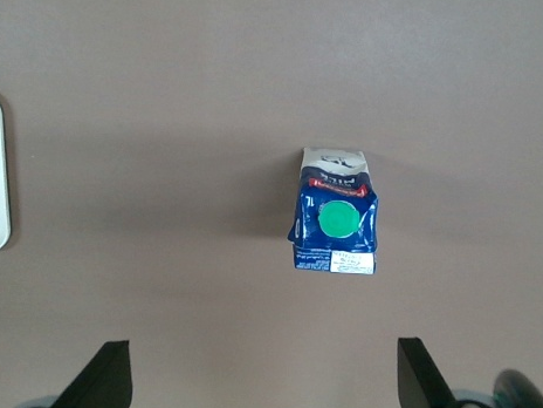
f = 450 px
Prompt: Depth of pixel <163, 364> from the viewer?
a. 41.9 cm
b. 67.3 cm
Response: b. 67.3 cm

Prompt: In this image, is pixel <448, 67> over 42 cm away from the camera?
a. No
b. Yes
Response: b. Yes

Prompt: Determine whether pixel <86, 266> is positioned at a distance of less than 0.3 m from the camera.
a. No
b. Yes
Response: a. No

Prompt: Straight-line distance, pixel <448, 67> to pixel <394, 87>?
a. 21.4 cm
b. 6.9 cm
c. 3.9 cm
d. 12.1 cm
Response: b. 6.9 cm

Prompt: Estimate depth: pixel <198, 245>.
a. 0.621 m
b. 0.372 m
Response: a. 0.621 m

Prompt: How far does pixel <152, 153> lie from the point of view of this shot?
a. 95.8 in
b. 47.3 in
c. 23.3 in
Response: c. 23.3 in

